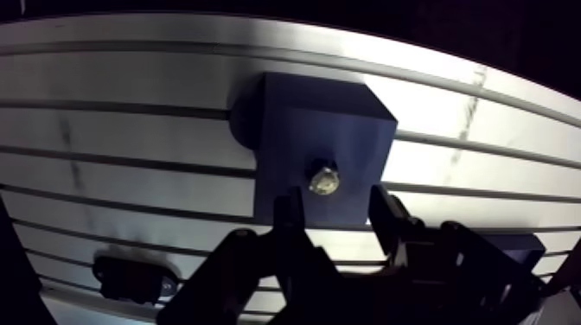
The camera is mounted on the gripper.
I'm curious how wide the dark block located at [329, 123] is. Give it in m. 0.073m.
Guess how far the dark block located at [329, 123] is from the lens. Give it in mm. 174mm.
